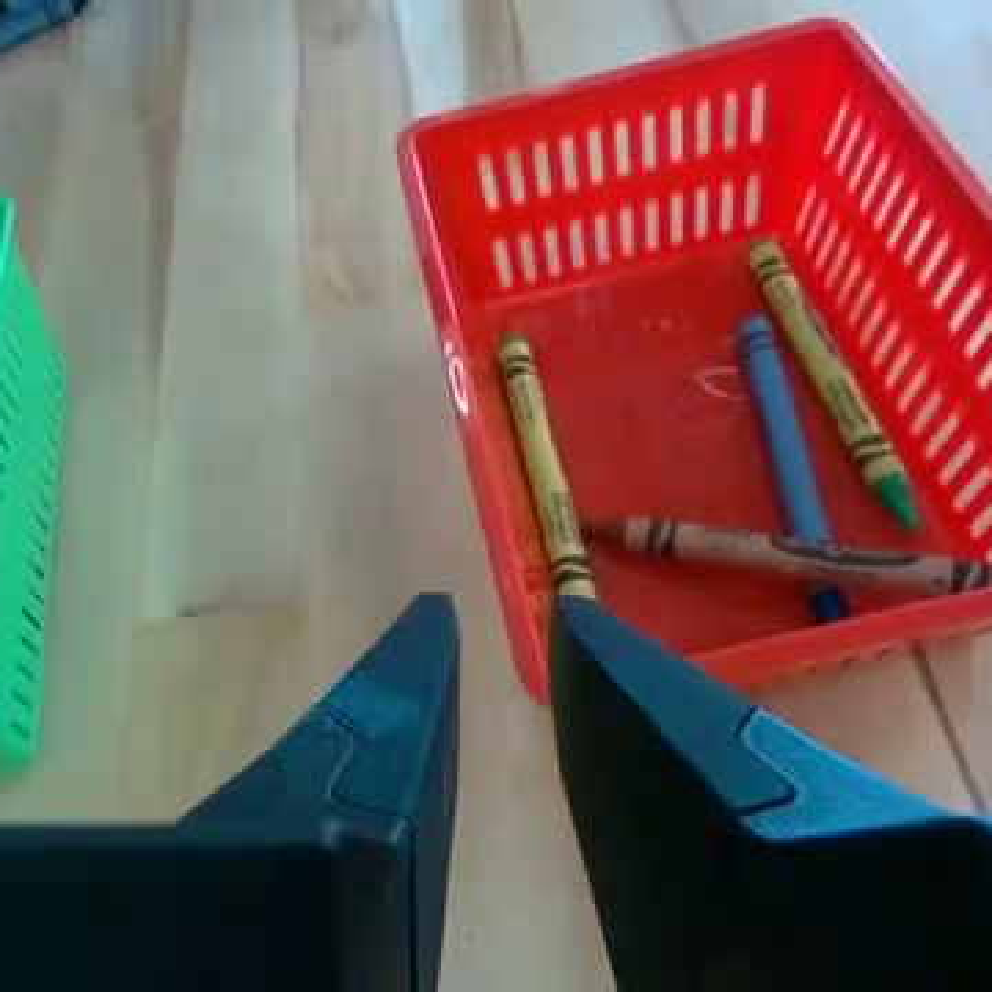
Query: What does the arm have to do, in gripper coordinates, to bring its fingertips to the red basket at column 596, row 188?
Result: 3.1 cm to the right / 4.8 cm up / 15.3 cm forward
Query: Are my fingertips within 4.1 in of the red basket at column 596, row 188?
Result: Nope
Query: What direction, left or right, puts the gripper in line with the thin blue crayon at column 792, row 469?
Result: Right
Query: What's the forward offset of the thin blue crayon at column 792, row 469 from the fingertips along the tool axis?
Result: About 10.2 cm
